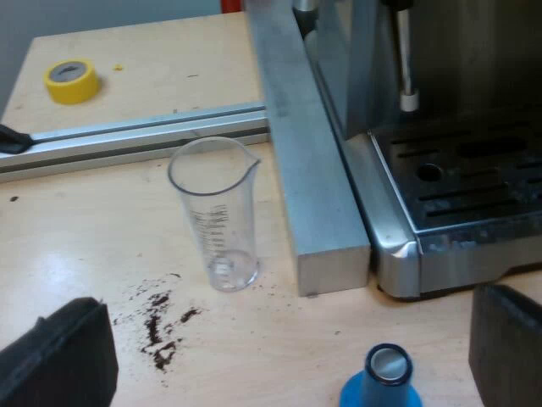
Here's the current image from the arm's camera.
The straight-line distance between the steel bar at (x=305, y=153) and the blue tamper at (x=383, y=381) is 0.208 m.
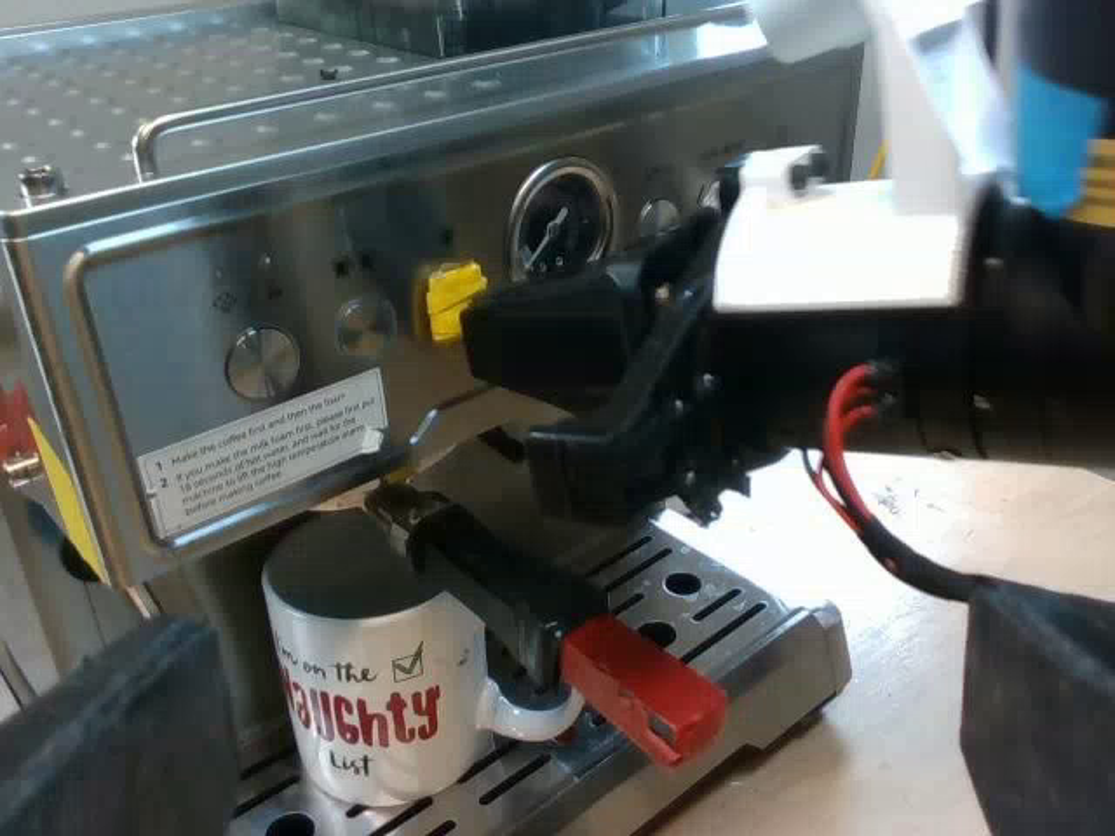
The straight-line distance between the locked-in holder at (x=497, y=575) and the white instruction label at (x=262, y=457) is 0.078 m.
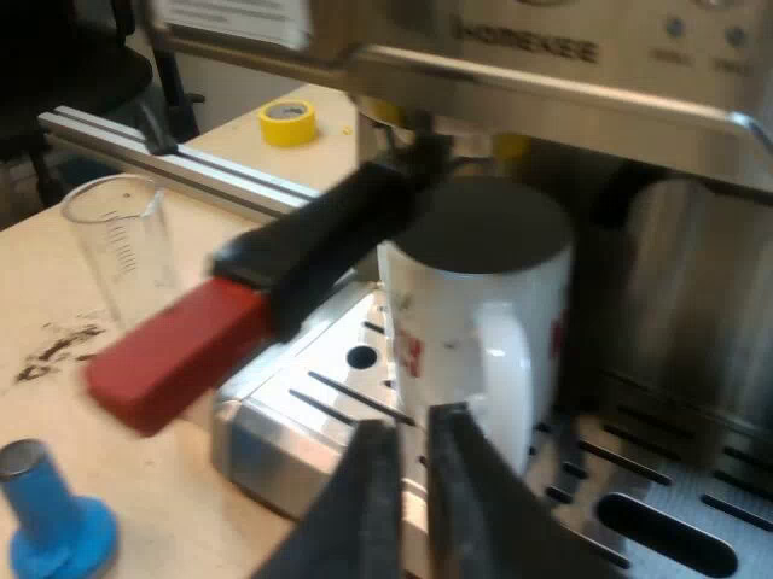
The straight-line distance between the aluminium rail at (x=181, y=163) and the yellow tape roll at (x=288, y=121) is 0.120 m.
